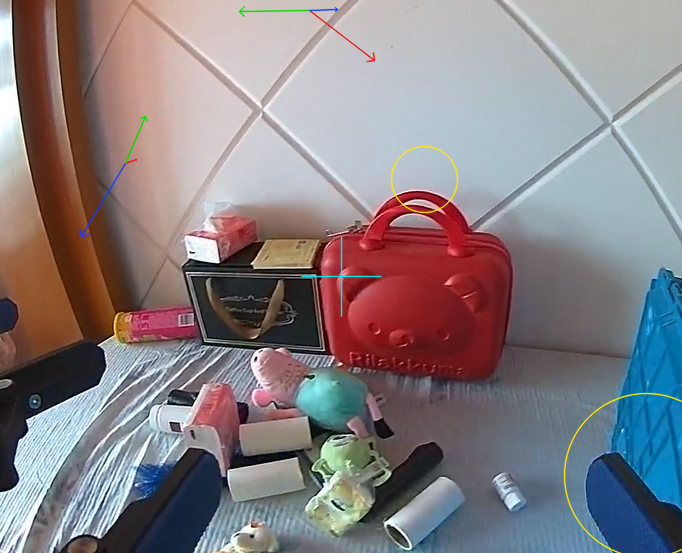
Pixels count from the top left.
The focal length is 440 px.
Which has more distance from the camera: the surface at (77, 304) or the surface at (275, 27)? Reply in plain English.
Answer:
The surface at (77, 304) is further.
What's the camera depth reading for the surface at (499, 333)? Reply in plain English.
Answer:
About 663 mm from the camera.
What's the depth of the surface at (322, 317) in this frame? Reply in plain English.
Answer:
Close to 796 mm.
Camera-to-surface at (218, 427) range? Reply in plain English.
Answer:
Estimated at 554 mm.
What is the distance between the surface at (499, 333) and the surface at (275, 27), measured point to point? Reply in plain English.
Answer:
Just about 652 mm.
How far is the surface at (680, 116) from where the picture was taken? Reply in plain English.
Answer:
Looks like 537 mm.
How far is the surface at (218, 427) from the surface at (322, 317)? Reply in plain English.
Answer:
Looks like 304 mm.
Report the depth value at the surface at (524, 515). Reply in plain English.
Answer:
Depth: 482 mm.
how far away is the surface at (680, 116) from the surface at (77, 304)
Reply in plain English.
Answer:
Somewhere around 1360 mm.
